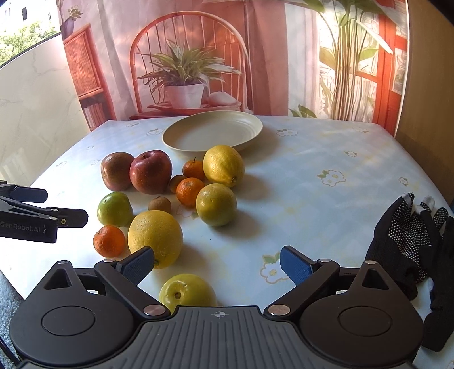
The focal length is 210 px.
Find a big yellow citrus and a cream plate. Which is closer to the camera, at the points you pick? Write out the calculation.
Big yellow citrus: at (154, 238), depth ≈ 18.1 cm
Cream plate: at (212, 132), depth ≈ 42.9 cm
Depths: 18.1 < 42.9
Answer: big yellow citrus
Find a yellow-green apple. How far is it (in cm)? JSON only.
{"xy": [187, 291], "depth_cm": 14.5}
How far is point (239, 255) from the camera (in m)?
0.212
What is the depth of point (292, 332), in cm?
4.7
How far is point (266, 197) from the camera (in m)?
0.271
